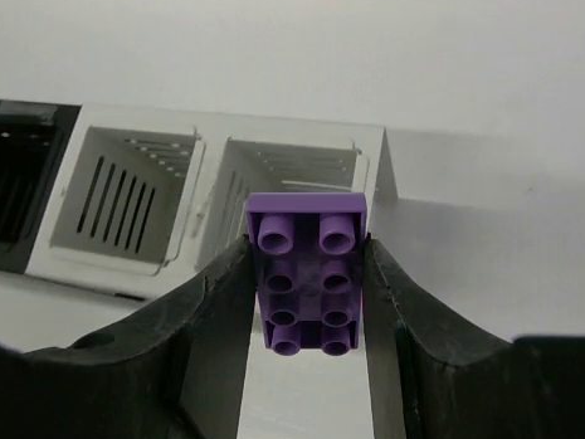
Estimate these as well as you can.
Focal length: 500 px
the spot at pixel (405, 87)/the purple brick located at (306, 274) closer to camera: purple brick located at (306, 274)
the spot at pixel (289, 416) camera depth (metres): 0.355
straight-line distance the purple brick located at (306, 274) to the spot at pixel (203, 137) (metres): 0.158
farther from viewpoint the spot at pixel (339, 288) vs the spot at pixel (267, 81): spot at pixel (267, 81)
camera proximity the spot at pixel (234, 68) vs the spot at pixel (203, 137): spot at pixel (203, 137)
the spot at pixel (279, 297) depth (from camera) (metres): 0.152
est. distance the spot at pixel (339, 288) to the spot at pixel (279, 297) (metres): 0.019
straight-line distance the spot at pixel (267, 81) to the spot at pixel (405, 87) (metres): 0.122
